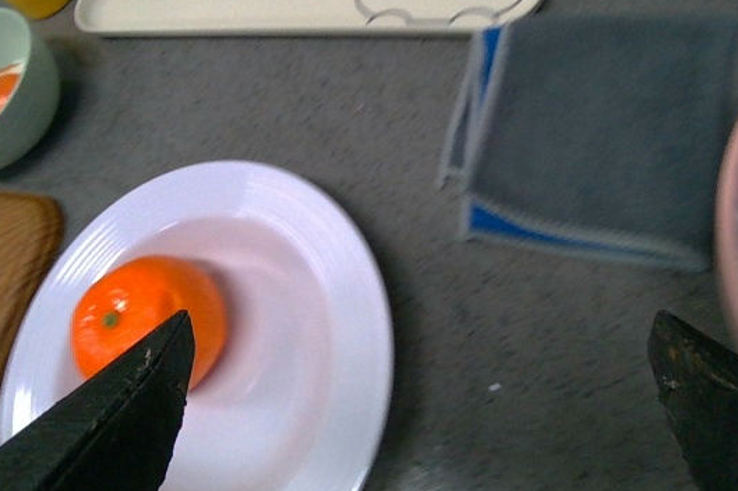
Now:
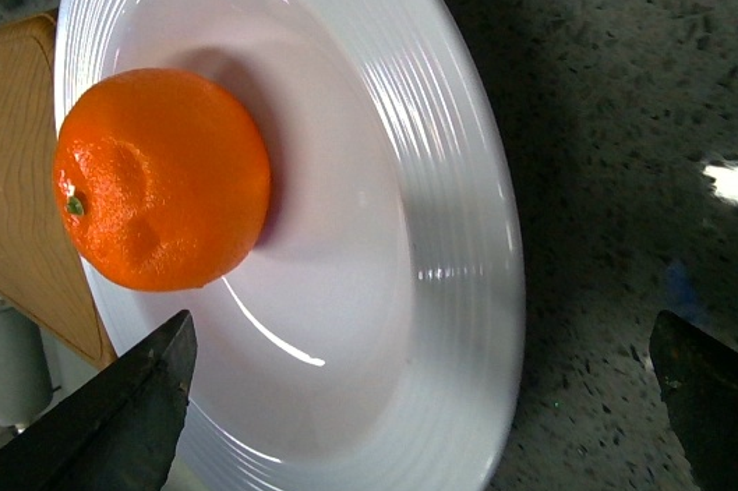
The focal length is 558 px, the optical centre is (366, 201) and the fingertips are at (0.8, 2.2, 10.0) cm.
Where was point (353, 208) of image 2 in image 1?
[287, 363]
